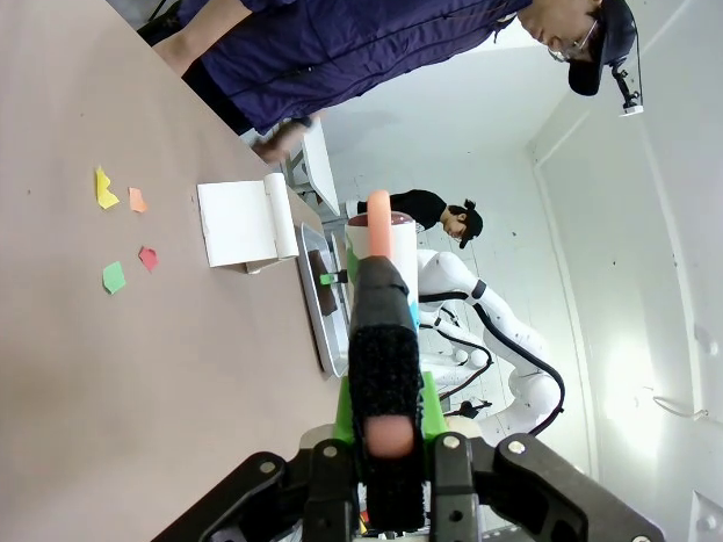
Quick one: depth of the spot at pixel (651, 246)? -> 2.22 metres
Using depth, how far is the spot at pixel (591, 320) from the spot at pixel (226, 355)? -> 3.64 metres
Need depth of the spot at pixel (377, 49) from the camera. -> 0.70 metres
The spot at pixel (226, 355) is how far from the camera? -> 0.46 metres
Which of the spot at pixel (378, 120) and the spot at pixel (322, 187) is the camera farther from? -> the spot at pixel (378, 120)
Figure out whether the spot at pixel (591, 320) or the spot at pixel (67, 397) is nearer the camera. -> the spot at pixel (67, 397)
